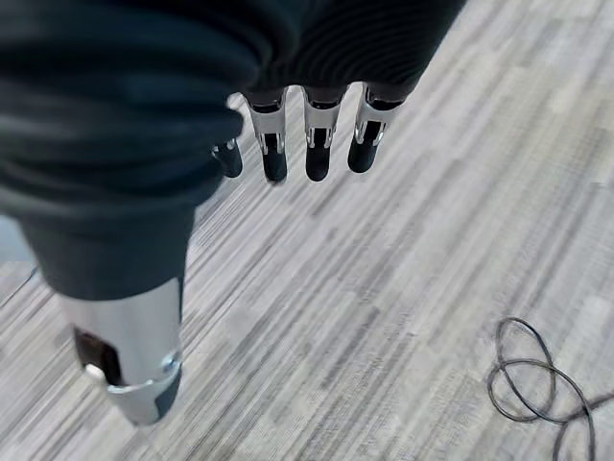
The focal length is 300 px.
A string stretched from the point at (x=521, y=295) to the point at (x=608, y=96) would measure 561 mm.
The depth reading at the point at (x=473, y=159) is 721 mm.
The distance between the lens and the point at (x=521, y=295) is 585 mm.
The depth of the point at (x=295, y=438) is 586 mm.
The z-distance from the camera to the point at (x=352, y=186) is 769 mm.
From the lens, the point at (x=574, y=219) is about 615 mm away.
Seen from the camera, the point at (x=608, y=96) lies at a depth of 705 mm.
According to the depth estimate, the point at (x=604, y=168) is 641 mm from the camera.
